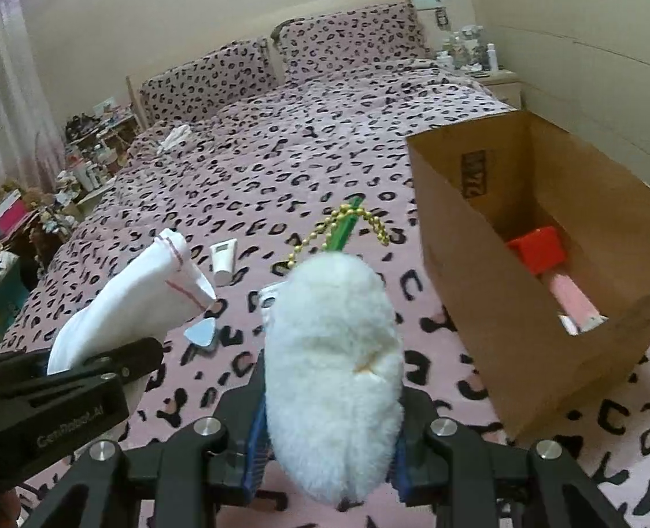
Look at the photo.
Say the depth of the surface at (314, 142).
a. 170 centimetres b. 341 centimetres c. 85 centimetres d. 43 centimetres
-> c. 85 centimetres
Camera-wise, the surface at (250, 464) or the cardboard box near (533, 326), which is closer?
a. the cardboard box near (533, 326) b. the surface at (250, 464)
-> b. the surface at (250, 464)
the depth at the surface at (439, 59)?
a. 156 centimetres b. 283 centimetres
-> a. 156 centimetres
Estimate depth: the surface at (29, 338).
a. 26 centimetres b. 54 centimetres c. 12 centimetres d. 114 centimetres
-> b. 54 centimetres
From where this photo was taken, how far away is the surface at (195, 460)?
a. 3 centimetres b. 6 centimetres
-> b. 6 centimetres
Roughly how far is the cardboard box near (533, 326) from the surface at (54, 473) in the actual scene?
a. 108 centimetres b. 29 centimetres c. 56 centimetres d. 15 centimetres
-> c. 56 centimetres
distance from camera to the surface at (380, 366)?
a. 8 centimetres b. 12 centimetres
-> a. 8 centimetres
What's the camera's distance to the surface at (54, 473)?
a. 14 centimetres b. 6 centimetres c. 67 centimetres d. 31 centimetres
-> d. 31 centimetres
